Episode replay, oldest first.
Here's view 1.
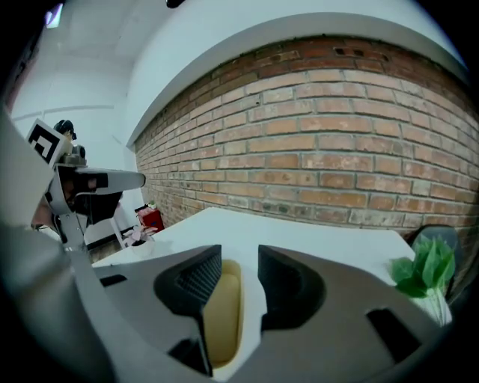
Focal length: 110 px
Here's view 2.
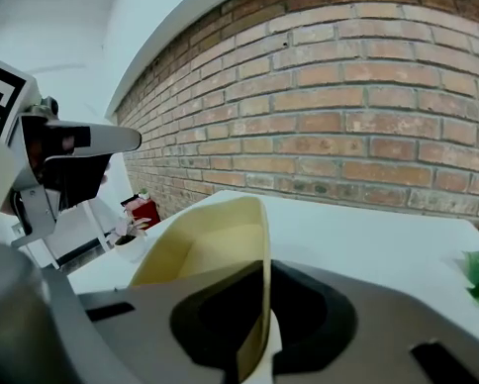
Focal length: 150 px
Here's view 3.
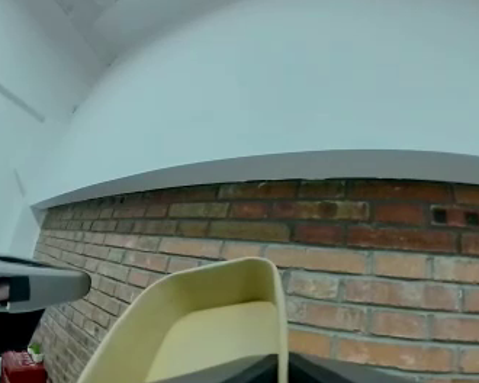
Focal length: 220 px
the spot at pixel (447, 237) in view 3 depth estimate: 302 mm
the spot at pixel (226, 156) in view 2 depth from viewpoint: 534 mm
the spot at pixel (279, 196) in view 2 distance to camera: 447 mm
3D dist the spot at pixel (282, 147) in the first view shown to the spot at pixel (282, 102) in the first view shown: 158 mm
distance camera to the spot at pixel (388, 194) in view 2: 249 mm
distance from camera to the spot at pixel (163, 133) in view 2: 761 mm
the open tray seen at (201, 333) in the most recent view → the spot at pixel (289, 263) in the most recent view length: 322 mm
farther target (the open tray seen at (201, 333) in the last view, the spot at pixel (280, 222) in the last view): the spot at pixel (280, 222) in the last view
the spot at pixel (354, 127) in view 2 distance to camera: 257 mm
